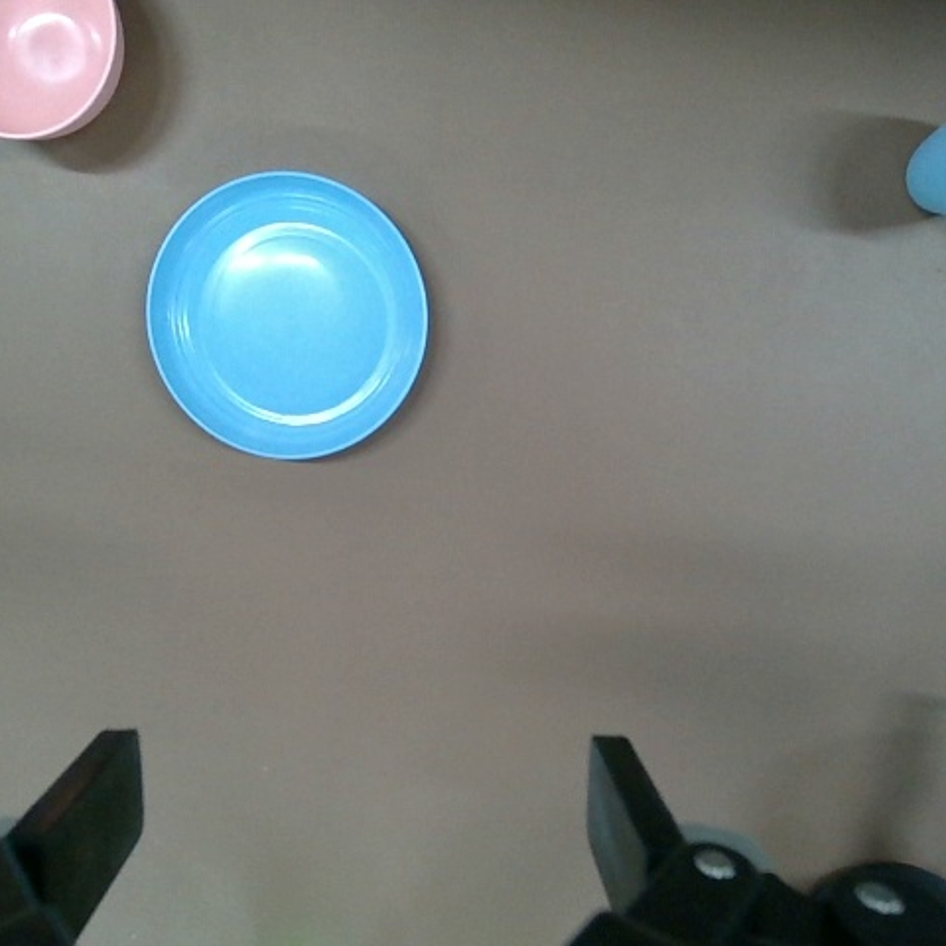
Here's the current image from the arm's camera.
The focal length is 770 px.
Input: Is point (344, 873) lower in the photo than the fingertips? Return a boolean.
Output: True.
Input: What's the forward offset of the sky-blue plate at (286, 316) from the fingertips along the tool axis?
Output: 40.7 centimetres.
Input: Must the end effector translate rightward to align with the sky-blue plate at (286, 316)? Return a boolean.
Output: False
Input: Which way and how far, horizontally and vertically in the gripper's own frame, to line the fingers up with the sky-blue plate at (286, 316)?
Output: Left 8.4 centimetres, then up 12.9 centimetres.
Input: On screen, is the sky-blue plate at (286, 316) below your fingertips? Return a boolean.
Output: False.
